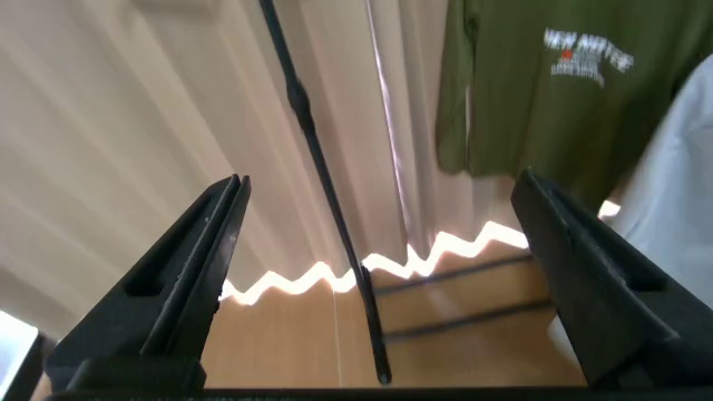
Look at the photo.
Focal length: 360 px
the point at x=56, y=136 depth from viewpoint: 0.826 m
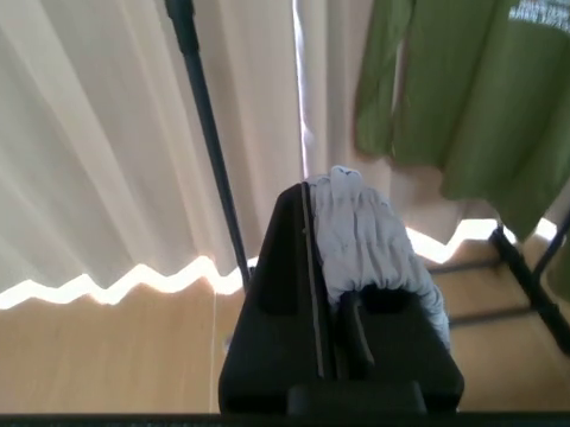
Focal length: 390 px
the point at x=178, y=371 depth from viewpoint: 1.029 m
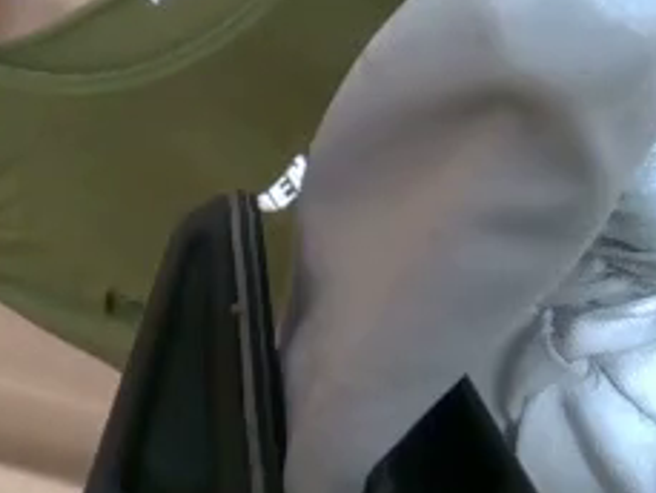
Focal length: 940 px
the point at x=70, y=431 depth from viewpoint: 0.738 m
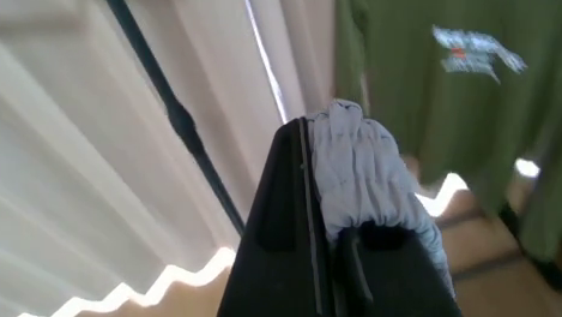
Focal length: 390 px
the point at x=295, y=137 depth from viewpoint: 0.104 m
